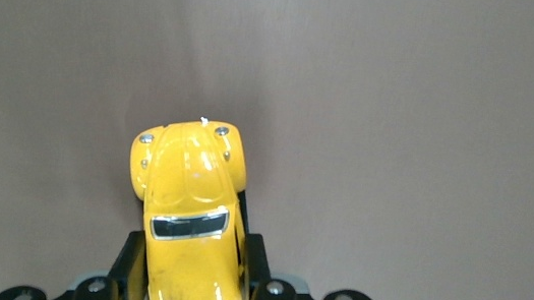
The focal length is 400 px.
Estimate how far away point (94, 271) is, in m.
0.182
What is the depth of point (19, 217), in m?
0.181
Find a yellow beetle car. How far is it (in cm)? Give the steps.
Location: (188, 174)
Edge pixels: (146, 243), (244, 232)
Size in the image = √((244 - 146)² + (243 - 232)²) = 99 px
Real size ≈ 3.8 cm
Depth = focal length × real size / size in the image = 400 × 3.8 / 99 = 15.4 cm
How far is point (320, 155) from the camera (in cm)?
18.7
